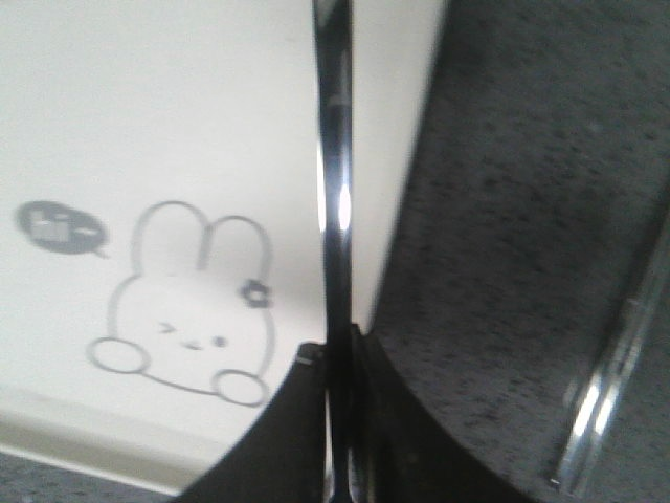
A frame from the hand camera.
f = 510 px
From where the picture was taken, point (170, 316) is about 193 millimetres away.
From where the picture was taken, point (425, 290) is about 193 millimetres away.
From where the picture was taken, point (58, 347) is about 195 millimetres away.
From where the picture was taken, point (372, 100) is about 179 millimetres away.
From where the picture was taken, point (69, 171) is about 183 millimetres away.
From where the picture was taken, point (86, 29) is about 175 millimetres away.
